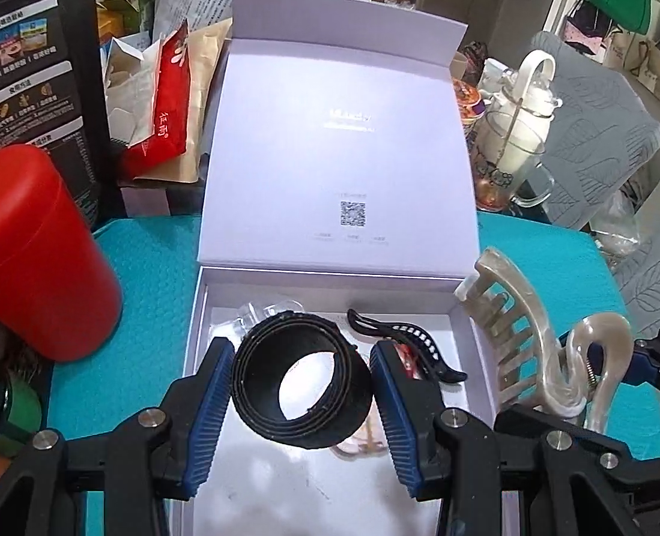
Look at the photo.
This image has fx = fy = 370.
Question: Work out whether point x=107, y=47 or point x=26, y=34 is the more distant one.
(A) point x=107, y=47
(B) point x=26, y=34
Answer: A

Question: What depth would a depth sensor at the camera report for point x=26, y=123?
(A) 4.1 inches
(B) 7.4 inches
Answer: B

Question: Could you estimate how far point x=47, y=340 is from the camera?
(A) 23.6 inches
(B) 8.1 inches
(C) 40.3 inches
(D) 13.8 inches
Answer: B

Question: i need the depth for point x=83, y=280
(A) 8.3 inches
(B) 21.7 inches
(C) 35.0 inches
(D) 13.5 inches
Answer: A

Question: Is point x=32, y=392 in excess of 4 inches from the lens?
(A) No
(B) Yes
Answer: B

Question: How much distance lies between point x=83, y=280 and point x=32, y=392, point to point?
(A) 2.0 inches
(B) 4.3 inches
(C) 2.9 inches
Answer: B

